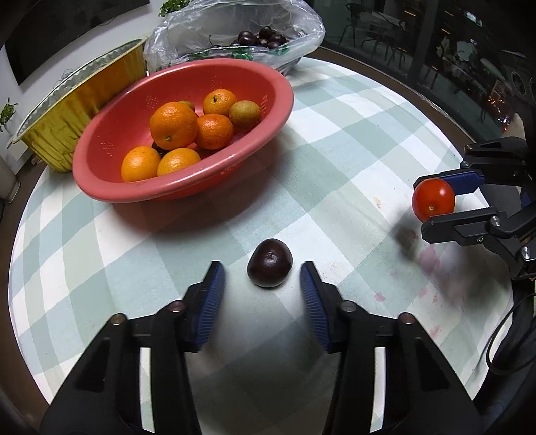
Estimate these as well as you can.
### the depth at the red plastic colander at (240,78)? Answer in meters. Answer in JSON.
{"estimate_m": 0.181}

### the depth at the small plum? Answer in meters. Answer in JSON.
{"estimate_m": 0.110}

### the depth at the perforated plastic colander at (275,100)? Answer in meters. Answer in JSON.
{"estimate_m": 0.135}

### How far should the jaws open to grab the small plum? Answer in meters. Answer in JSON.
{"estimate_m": 0.024}

